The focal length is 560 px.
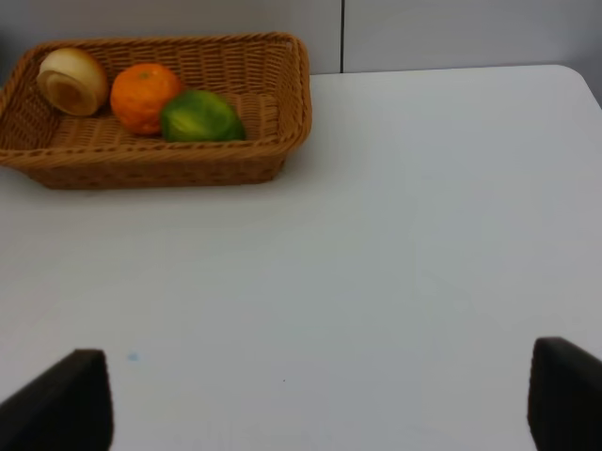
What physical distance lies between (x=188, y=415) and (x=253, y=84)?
377 millimetres

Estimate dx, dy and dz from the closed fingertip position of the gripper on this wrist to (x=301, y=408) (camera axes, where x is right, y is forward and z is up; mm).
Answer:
(-3, 272, -92)

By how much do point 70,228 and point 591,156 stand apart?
1.627 feet

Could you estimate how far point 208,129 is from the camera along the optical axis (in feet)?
1.650

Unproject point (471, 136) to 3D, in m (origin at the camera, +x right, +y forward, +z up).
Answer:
(0.176, 0.583, 0.095)

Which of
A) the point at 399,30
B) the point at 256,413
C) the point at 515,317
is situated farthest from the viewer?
the point at 399,30

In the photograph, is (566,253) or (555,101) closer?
(566,253)

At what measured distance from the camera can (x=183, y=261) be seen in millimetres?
484

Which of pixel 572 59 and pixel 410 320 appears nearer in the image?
pixel 410 320

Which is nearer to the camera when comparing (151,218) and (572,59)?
(151,218)

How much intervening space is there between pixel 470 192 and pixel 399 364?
196 mm

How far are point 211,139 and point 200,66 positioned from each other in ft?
0.486

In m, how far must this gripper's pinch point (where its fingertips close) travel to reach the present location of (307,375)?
0.297

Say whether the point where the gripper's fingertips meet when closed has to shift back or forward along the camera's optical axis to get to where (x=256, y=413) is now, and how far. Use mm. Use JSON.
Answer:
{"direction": "forward", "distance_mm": 270}

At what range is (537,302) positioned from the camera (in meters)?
0.443

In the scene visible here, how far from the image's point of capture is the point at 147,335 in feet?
1.429

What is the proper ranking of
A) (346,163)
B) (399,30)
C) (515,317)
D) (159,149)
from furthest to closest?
(399,30), (346,163), (159,149), (515,317)

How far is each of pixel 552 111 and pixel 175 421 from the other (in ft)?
1.595

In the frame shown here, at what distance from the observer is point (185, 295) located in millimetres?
460

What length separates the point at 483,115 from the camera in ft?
1.989

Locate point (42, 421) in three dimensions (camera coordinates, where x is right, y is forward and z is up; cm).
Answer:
(-4.1, 9.2, -3.1)

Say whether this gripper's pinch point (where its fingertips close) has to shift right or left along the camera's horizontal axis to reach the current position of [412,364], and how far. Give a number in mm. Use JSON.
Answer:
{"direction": "right", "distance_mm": 77}

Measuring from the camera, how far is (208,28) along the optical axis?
2.038ft

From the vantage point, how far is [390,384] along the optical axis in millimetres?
401

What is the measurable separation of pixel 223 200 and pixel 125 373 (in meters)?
0.186

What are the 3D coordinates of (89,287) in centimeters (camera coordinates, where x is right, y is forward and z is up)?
(-17.2, 46.9, -4.8)

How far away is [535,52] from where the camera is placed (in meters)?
0.651
